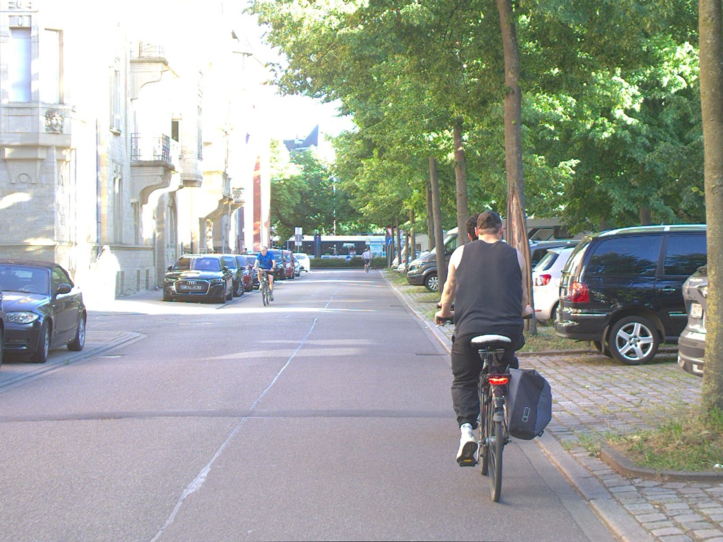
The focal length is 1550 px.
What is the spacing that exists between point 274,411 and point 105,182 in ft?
110

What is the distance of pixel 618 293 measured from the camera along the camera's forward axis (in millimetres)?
19489

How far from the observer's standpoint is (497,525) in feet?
27.5

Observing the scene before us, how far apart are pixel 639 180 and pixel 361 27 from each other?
74.4 ft

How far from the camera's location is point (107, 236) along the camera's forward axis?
4697 centimetres

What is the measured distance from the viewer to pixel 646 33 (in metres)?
20.8

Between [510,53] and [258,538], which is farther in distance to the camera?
[510,53]

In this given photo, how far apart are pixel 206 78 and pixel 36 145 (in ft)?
72.9

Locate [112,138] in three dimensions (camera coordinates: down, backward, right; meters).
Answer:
(-4.06, -47.73, -7.66)

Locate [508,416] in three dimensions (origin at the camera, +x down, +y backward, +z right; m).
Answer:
(0.82, -8.75, 0.83)

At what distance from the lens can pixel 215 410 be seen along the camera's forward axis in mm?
14266

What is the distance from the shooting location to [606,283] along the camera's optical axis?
19612 millimetres

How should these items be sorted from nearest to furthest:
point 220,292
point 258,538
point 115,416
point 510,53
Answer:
point 258,538, point 115,416, point 510,53, point 220,292

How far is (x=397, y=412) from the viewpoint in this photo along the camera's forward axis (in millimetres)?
14088

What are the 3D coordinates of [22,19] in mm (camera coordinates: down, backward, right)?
(-6593, -40902, -8937)

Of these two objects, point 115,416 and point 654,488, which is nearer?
point 654,488

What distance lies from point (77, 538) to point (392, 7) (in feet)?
49.2

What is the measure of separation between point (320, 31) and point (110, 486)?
41.8 ft

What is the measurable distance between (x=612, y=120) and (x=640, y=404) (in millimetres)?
27808

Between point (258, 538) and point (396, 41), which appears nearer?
point (258, 538)

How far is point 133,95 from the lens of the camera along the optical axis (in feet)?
168

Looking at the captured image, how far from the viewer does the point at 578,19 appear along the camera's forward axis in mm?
20674

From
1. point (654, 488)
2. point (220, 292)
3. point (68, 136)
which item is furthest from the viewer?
point (220, 292)
